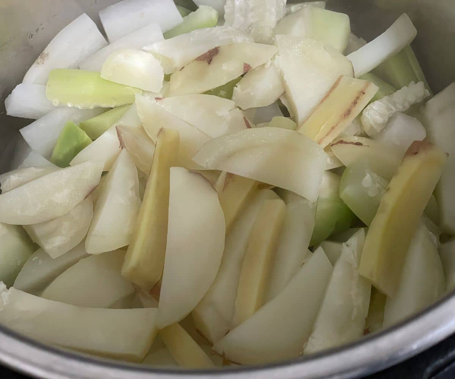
Between the curved vegetable slice located at x=192, y=240 and the pale yellow slice located at x=152, y=217, the distance is 2.2 cm.
Measured point to point, the spot at x=28, y=86 and the spot at x=259, y=254 are 18.0 cm apart.
Measured point to point, the spot at x=430, y=319 and the spot at x=341, y=145 are 11.8 cm apart.
For the spot at x=259, y=254 versus the spot at x=430, y=319, closer to the camera is the spot at x=430, y=319.
In camera coordinates, the curved vegetable slice located at x=192, y=240 has a depth of 27.4 cm.
The range from the camera to the pale yellow slice located at x=152, y=217 is 28.1 cm.
The distance from the camera to the spot at x=28, y=86 is 35.8 cm.
The spot at x=341, y=145 lies at roughly 31.1 cm from the camera.
